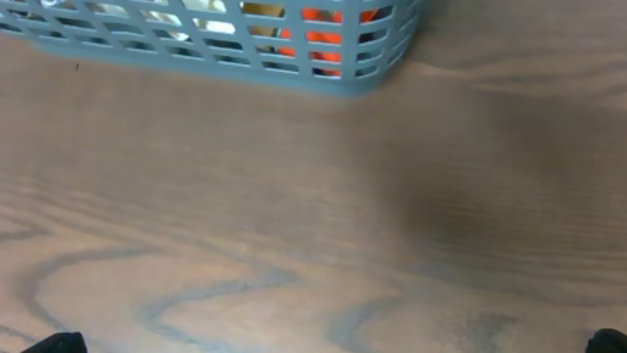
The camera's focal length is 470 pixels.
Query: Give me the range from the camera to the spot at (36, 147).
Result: about 39.3 cm
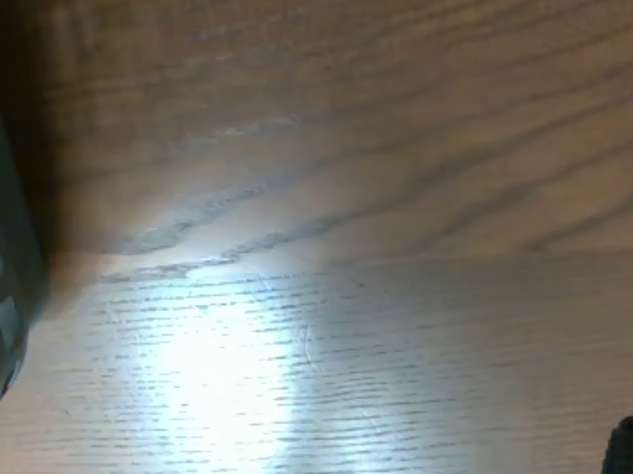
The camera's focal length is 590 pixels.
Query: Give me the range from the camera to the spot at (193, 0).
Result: about 22.6 cm
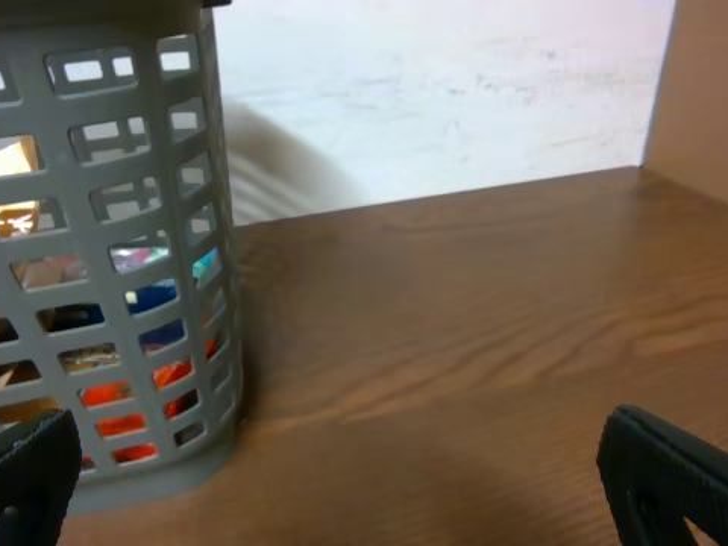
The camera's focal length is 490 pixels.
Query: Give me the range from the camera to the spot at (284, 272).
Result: about 50.8 cm
